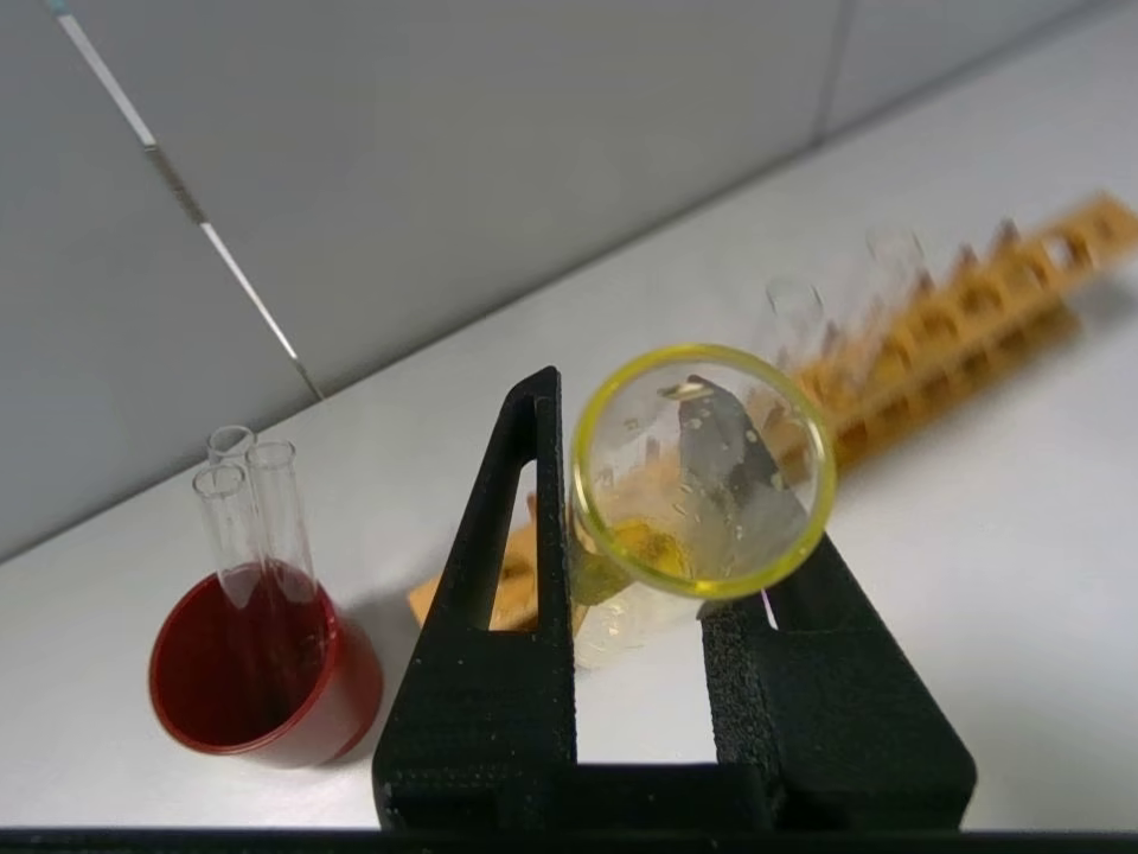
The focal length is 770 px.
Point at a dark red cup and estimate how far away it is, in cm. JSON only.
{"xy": [206, 683], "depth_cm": 34.8}
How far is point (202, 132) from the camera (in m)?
0.34
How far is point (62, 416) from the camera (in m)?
0.41
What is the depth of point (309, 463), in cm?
47.4
